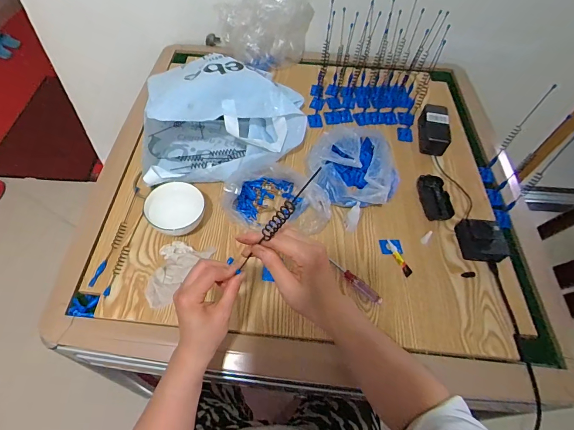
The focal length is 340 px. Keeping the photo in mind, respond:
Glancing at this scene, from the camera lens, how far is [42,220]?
1.816m

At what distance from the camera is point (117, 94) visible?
3.939 feet

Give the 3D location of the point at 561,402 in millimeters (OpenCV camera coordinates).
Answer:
(477, 329, 644)

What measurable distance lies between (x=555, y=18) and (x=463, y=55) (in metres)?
0.243

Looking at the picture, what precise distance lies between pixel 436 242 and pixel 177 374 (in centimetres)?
53.9

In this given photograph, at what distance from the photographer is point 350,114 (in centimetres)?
90.5

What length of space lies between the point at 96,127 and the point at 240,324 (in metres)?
1.079

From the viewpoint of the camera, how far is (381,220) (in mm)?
738

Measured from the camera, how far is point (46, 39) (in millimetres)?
1072

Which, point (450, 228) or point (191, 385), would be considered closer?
point (191, 385)

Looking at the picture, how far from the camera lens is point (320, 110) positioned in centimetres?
89.9

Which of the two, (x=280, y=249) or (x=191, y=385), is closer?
(x=280, y=249)

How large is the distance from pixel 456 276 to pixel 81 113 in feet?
4.366

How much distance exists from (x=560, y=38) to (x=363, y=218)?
2.399 ft

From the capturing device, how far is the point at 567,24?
93.5 centimetres

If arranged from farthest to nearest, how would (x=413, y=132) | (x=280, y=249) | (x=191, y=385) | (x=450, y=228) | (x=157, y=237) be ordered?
(x=413, y=132) → (x=450, y=228) → (x=157, y=237) → (x=191, y=385) → (x=280, y=249)

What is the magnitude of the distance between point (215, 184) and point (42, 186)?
66.50 inches

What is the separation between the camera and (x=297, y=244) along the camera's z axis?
339mm

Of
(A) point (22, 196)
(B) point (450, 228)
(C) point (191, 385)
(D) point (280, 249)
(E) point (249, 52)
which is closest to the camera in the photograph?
(D) point (280, 249)

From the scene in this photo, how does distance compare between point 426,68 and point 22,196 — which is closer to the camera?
point 426,68

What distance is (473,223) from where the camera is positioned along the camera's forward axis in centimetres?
69.4

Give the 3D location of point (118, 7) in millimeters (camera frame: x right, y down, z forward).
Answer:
(-551, -678, 1069)

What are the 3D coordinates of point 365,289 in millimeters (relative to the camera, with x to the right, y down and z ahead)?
(135, 131, 616)
